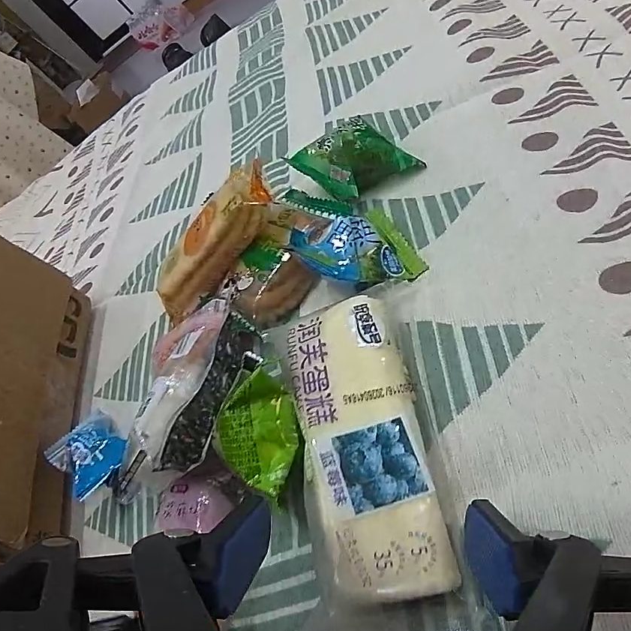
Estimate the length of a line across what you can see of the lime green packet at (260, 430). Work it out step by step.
Real span ≈ 3.7 cm
Edge pixels: (238, 477), (284, 384)
Apparent span = √((284 - 238)² + (477 - 384)²) = 104 px
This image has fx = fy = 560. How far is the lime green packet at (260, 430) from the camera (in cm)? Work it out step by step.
Distance = focal length × real span / apparent span = 560 × 3.7 / 104 = 19.9 cm
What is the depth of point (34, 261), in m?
0.313
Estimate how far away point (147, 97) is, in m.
0.542
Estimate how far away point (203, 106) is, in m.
0.460
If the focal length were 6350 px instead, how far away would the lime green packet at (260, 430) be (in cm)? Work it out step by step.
Distance = focal length × real span / apparent span = 6350 × 3.7 / 104 = 225.9 cm
